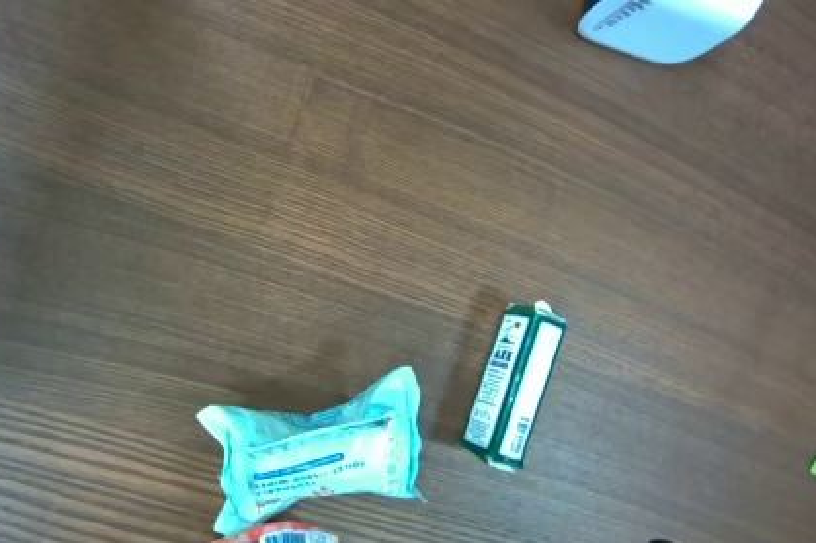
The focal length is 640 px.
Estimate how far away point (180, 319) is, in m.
0.349
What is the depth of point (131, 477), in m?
0.351
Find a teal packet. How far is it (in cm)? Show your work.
Position in the image: (342, 450)
Endpoints: (223, 469), (419, 431)
Apparent span = √((419 − 223)² + (469 − 431)²) = 200 px
Actual span ≈ 10.8 cm
Depth = focal length × actual span ÷ apparent span = 640 × 10.8 ÷ 200 = 34.6 cm
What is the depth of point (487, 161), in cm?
38.9
